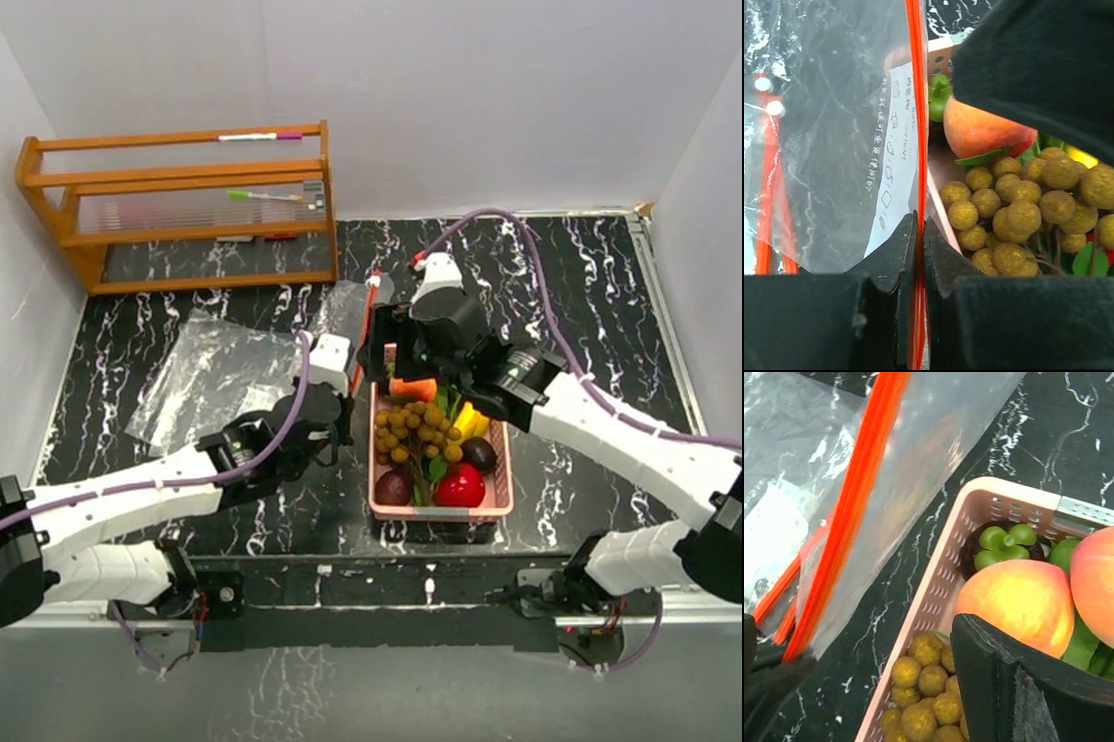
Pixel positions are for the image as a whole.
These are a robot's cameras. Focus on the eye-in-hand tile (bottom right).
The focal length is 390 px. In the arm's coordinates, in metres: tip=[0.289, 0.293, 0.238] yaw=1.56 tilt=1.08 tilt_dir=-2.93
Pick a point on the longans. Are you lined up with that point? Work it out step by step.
Longans: pixel (929, 705)
Spot straight below the gripper: (938, 629)
Gap right in the picture ≈ 0.005 m, ignoring height (the point only appears left of the landing spot because of the viewpoint)
Gap up in the picture ≈ -0.047 m
Picture right, in the arm's axes = (cos(yaw), sin(yaw)) = (cos(1.56), sin(1.56)) = (0.011, 1.000)
Picture up, in the arm's axes = (-sin(yaw), cos(yaw)) = (-1.000, 0.011)
Move = gap right × picture right + gap up × picture up = 0.005 × (0.011, 1.000) + (-0.047) × (-1.000, 0.011) = (0.047, 0.004) m
Target = tip + move = (0.289, 0.293) + (0.047, 0.004) = (0.336, 0.297) m
Length of the move = √(0.047² + 0.004²) = 0.047 m
Lined up (within 0.02 m)? 0.047 ≥ 0.02, so no
